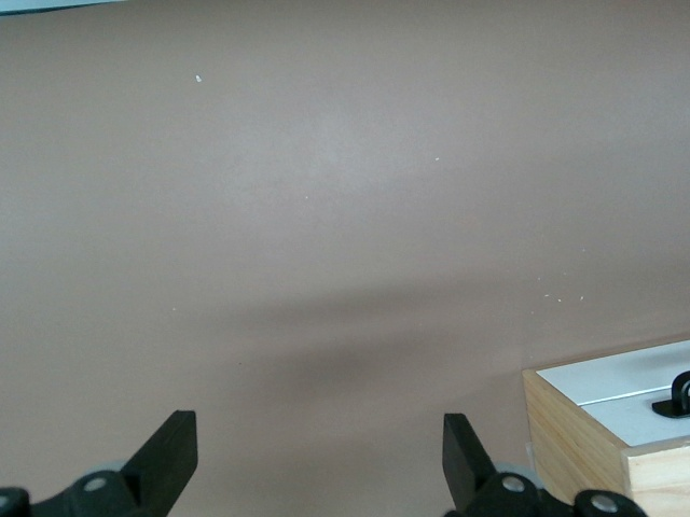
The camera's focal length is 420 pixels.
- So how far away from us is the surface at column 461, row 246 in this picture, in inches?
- 21.2 in
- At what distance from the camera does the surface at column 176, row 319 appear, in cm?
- 53.9 cm
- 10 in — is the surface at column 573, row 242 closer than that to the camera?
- nope
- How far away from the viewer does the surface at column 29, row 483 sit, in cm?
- 55.7 cm
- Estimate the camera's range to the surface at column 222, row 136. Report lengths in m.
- 0.514 m
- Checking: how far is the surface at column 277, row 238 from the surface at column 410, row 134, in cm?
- 21.1 cm
